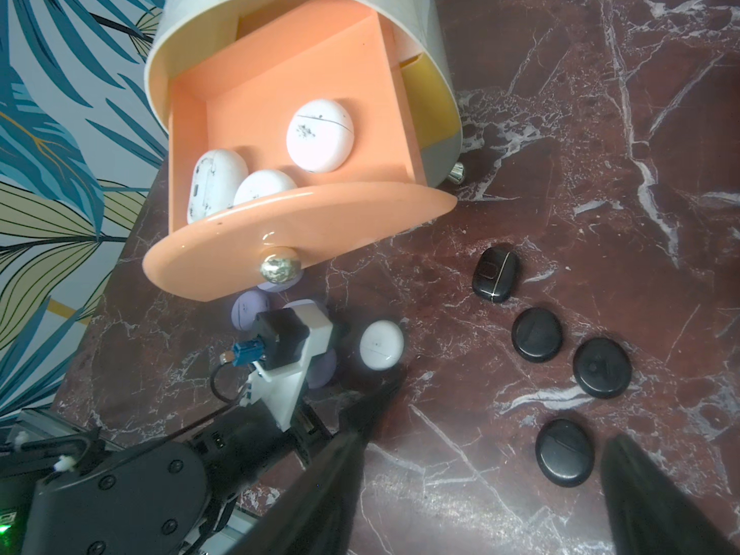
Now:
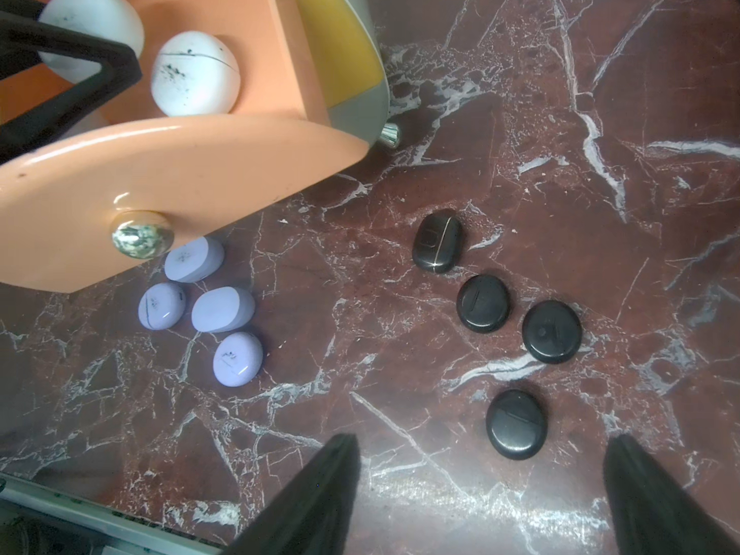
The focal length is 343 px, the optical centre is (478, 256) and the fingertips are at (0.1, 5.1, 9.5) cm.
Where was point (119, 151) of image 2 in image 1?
[286, 208]
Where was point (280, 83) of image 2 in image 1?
[389, 145]
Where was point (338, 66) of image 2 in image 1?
[424, 120]
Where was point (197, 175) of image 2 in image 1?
[329, 223]
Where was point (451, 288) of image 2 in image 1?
[506, 317]
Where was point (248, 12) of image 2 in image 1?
[363, 82]
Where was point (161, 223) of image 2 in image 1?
[294, 257]
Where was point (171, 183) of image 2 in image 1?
[309, 228]
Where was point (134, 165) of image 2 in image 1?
[292, 217]
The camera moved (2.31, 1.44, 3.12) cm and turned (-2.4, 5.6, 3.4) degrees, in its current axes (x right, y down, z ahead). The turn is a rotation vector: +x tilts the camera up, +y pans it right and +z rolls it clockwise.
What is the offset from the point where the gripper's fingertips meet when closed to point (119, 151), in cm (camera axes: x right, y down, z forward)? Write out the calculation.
In image 1: (286, 208)
Lens distortion: small
With the camera's turn undone = (286, 208) rotated by (2.4, -5.6, -3.4) degrees = (235, 203)
Disparity in x = 235 - 119 = 116 px
Pixels from centre = 235 - 478 = -243 px
Depth = (focal length · move right - pixels from centre · move ahead) / disparity = (343 · 2.31 - (-243) · 3.12) / 116 = (792.33 - (-758.16)) / 116 = 1550.49 / 116 = 13.4 cm
Right of the camera ≈ -14.1 cm
Down from the camera ≈ -3.8 cm
From the fingertips = (right, down, depth) - fingertips = (-14.1, -3.8, 13.4) - (0.1, 5.1, 9.5) = (-14.2, -8.9, 3.9) cm
Between the fingers? no
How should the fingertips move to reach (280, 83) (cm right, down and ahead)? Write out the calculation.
In image 1: (389, 145)
Lens distortion: small
With the camera's turn undone = (389, 145) rotated by (2.4, -5.6, -3.4) degrees = (343, 132)
Disparity in x = 343 - 280 = 63 px
Pixels from centre = 343 - 478 = -135 px
Depth = (focal length · move right - pixels from centre · move ahead) / disparity = (343 · 2.31 - (-135) · 3.12) / 63 = (792.33 - (-421.2)) / 63 = 1213.53 / 63 = 19.3 cm
Right of the camera ≈ -11.2 cm
Down from the camera ≈ -9.0 cm
From the fingertips = (right, down, depth) - fingertips = (-11.2, -9.0, 19.3) - (0.1, 5.1, 9.5) = (-11.3, -14.1, 9.8) cm
Between the fingers? no
